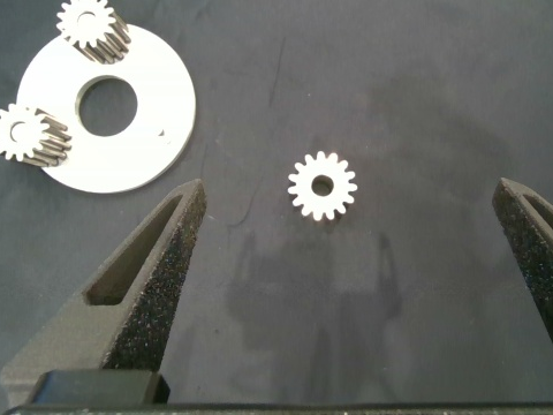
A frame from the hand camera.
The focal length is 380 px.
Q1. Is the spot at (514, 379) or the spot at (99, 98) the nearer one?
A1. the spot at (514, 379)

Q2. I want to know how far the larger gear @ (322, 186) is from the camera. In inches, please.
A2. 11.1 inches

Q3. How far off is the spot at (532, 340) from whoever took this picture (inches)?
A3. 10.8 inches

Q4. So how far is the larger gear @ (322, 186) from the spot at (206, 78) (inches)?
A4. 5.1 inches

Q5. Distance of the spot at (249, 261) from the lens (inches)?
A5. 11.7 inches

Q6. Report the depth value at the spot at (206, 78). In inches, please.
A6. 12.3 inches

